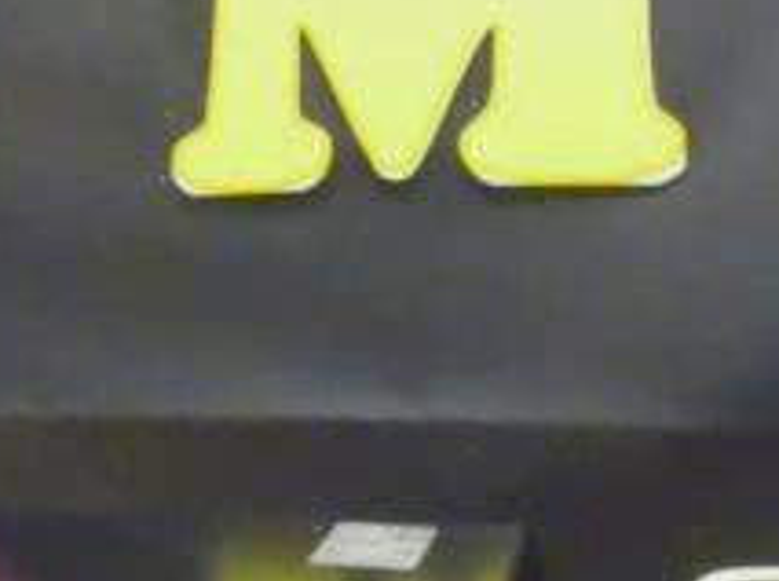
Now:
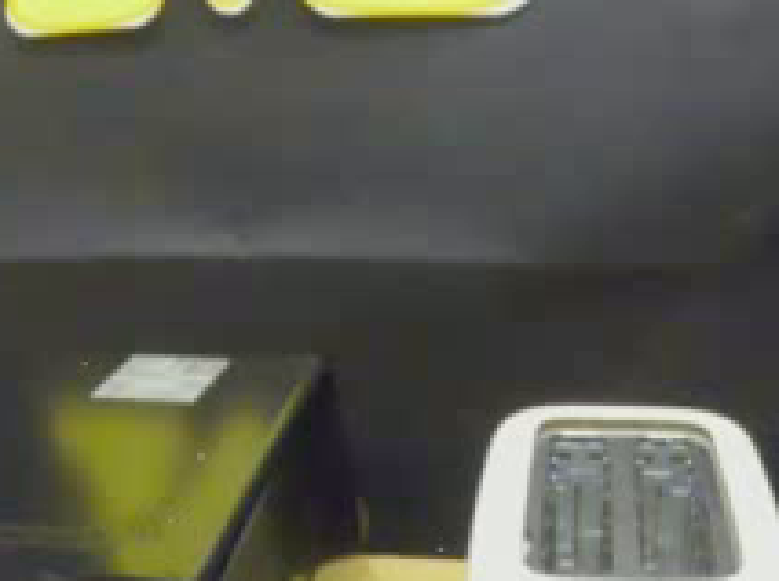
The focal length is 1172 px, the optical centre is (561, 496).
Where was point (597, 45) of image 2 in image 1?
[751, 214]
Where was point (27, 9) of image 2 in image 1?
[194, 168]
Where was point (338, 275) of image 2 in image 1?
[511, 439]
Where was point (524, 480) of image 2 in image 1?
out of view
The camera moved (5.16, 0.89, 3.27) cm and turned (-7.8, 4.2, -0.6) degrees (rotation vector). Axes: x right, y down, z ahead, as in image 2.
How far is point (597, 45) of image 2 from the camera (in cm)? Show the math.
Match in image 1: (751, 214)
Lens distortion: too large to triangulate
Depth ~ 67.2 cm
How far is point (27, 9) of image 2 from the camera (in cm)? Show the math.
Match in image 1: (194, 168)
Lens distortion: too large to triangulate
Depth ~ 67.2 cm
